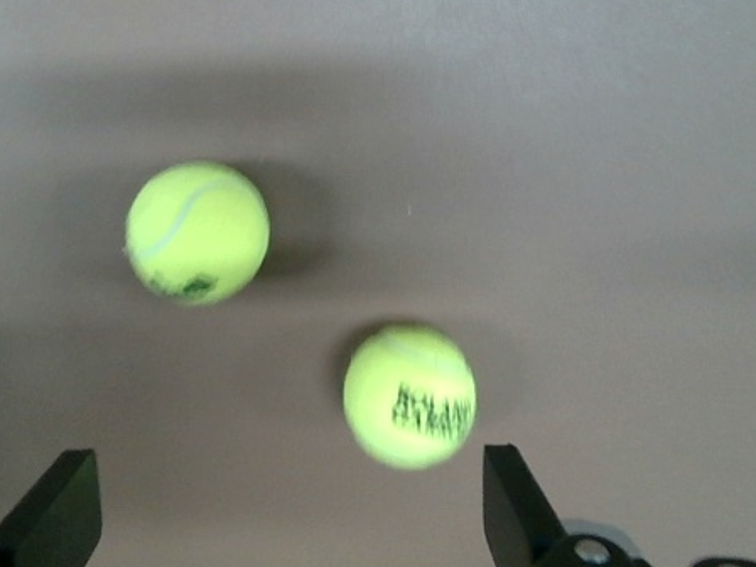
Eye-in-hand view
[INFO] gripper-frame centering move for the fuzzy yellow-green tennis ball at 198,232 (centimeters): left 5.0; up 3.9
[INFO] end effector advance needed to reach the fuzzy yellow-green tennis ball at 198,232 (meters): 0.140
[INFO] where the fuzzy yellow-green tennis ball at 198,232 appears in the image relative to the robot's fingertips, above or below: above
